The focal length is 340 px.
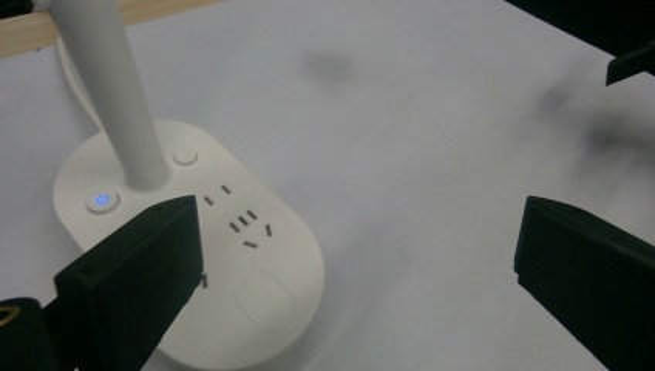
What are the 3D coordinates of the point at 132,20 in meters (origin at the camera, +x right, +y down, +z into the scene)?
(-0.203, -0.171, 0.346)

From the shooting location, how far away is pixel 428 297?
226mm

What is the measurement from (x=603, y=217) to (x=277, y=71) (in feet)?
1.087

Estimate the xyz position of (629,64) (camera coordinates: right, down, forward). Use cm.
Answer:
(28.6, -11.5, 31.6)

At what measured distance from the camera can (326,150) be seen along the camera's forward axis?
0.284m

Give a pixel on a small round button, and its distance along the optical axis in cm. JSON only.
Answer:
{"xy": [184, 156], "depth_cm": 21.1}

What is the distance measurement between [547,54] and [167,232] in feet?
1.778

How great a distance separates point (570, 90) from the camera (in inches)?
16.25

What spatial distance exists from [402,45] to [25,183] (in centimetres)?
37.9

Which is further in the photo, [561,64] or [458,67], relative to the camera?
[561,64]

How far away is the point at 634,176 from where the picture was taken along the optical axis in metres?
0.340

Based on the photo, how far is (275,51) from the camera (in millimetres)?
348

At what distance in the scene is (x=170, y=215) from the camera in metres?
0.077

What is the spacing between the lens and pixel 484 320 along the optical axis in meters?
0.223

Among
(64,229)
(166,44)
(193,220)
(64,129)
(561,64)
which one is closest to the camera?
(193,220)

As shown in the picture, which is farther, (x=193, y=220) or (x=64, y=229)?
(x=64, y=229)

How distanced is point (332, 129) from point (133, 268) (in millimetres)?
249

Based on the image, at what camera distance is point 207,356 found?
15.4cm

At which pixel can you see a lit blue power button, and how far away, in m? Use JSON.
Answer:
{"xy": [102, 201], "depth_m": 0.184}
